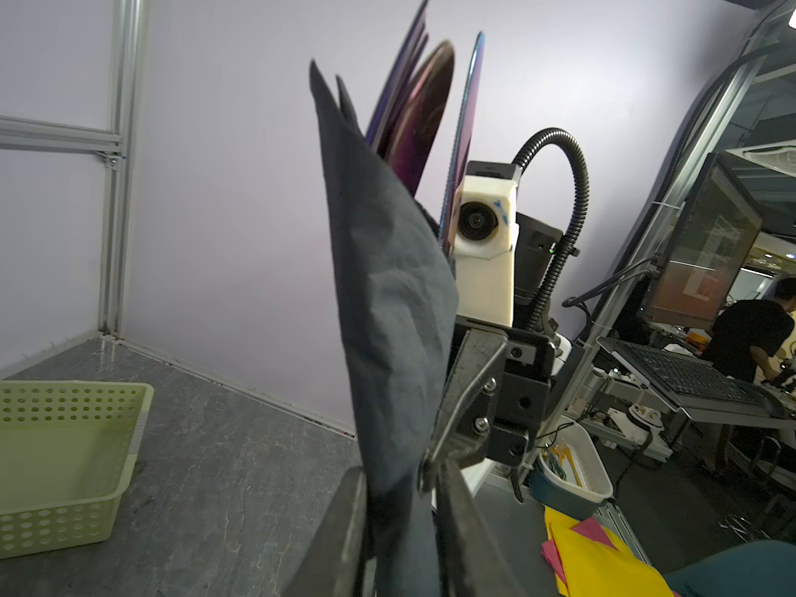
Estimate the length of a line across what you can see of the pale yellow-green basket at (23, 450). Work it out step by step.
Real size ~ 22.7 cm
Edges: (32, 381), (32, 552)
Size in pixels = 552 - 381 = 171 px
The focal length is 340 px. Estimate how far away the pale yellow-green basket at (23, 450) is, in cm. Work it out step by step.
Depth = focal length * real size / size in pixels = 340 * 22.7 / 171 = 45.1 cm
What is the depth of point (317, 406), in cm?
80.0
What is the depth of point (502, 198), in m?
0.156
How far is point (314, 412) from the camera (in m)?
0.772
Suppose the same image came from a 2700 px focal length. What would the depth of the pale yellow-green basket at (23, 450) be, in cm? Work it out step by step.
Depth = focal length * real size / size in pixels = 2700 * 22.7 / 171 = 358.4 cm
